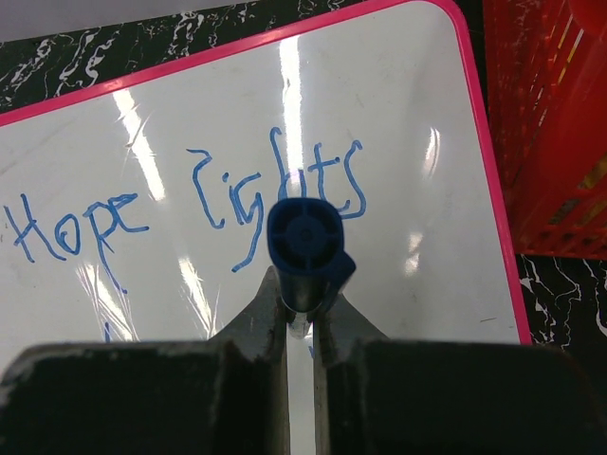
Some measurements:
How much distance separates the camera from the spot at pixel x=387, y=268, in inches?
around 8.0 inches
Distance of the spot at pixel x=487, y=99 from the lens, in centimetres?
around 36.6 centimetres
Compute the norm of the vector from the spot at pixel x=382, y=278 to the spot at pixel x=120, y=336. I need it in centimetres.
around 15.6 centimetres
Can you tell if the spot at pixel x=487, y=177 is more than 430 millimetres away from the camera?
no
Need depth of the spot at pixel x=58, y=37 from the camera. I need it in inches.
around 22.4 inches
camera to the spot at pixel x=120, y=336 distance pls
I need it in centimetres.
around 21.8 centimetres
